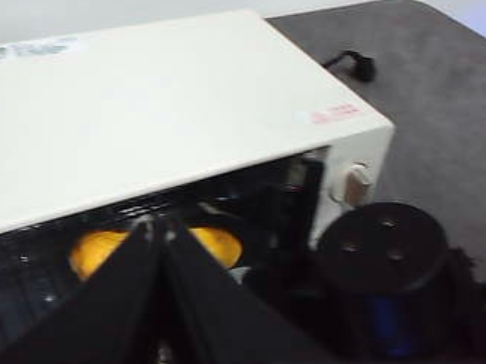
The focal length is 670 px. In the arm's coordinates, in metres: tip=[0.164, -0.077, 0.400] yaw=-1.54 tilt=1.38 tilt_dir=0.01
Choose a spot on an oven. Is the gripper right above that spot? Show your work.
Oven: at (106, 107)
Where the gripper would land: below the image
Gap right in the image ≈ -0.022 m
Gap up in the image ≈ 0.319 m
Image right, in the arm's axes = (cos(yaw), sin(yaw)) = (cos(-1.54), sin(-1.54)) = (0.031, -1.000)
Image up, in the arm's axes = (-sin(yaw), cos(yaw)) = (1.000, 0.031)
Move = gap right * image right + gap up * image up = -0.022 * (0.031, -1.000) + 0.319 * (1.000, 0.031) = (0.318, 0.032) m
Target = tip + move = (0.164, -0.077) + (0.318, 0.032) = (0.482, -0.045) m
Distance to move = sqrt(0.318^2 + 0.032^2) = 0.320 m
Lined up (within 0.02 m)? 0.320 >= 0.02, so no
